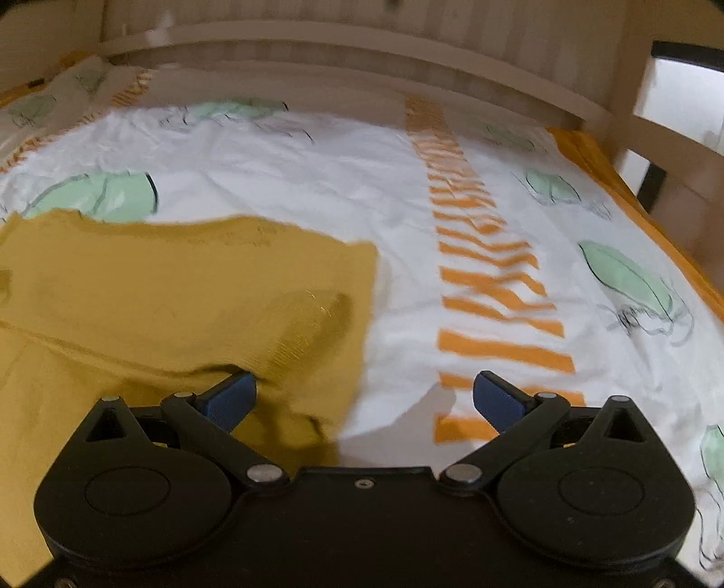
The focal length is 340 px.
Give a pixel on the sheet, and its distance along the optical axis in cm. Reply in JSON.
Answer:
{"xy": [497, 235], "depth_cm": 29.8}

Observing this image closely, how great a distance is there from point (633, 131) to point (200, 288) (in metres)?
1.01

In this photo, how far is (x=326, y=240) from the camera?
239 mm

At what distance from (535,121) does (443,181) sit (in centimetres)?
64.8

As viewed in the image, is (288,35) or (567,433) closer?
(567,433)

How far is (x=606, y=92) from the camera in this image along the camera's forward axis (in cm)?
68.3

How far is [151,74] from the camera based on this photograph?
2.216ft

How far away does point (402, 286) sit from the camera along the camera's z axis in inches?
8.57

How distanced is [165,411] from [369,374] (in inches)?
4.11

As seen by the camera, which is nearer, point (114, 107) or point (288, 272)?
point (288, 272)

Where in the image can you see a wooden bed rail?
(655, 144)

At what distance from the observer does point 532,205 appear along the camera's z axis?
1.265ft

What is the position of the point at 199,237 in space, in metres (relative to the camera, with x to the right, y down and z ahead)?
(-0.121, -0.042, 0.220)

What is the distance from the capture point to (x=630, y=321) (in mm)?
233

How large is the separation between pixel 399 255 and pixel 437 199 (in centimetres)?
11.8

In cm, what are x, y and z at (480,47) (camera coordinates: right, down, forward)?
(31.4, -68.2, 70.1)

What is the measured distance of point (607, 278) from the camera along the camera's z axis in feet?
0.93

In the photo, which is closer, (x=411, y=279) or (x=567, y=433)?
(x=567, y=433)

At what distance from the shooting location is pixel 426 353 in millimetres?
177
